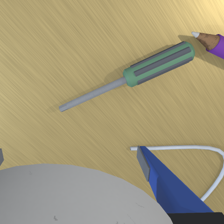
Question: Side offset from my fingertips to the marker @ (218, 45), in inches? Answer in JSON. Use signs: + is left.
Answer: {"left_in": -5.7}

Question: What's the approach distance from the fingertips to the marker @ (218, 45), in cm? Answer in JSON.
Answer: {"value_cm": 10.9}

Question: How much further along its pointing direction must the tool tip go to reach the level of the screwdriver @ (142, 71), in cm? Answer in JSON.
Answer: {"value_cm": 10.5}

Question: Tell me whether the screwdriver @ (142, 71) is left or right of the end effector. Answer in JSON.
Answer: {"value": "right"}

